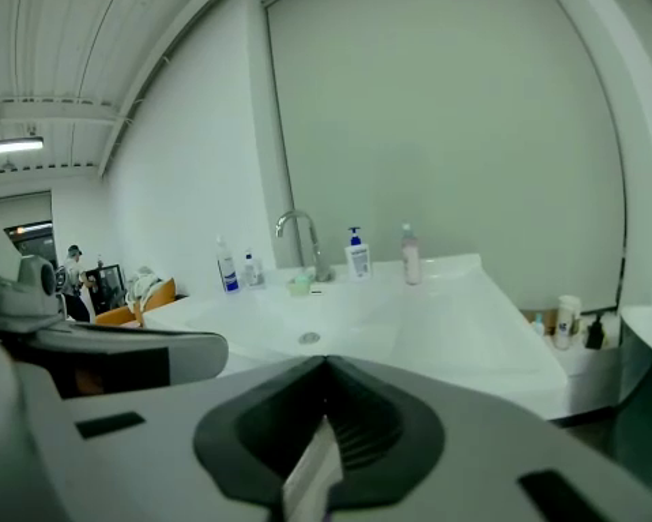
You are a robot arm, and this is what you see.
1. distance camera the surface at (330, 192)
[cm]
about 87.2cm
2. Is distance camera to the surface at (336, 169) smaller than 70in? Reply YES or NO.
YES
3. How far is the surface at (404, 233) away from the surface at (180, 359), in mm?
about 562mm
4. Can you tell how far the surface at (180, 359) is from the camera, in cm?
about 8.6cm
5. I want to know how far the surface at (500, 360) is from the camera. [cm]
about 18.5cm
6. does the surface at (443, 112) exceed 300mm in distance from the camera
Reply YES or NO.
YES
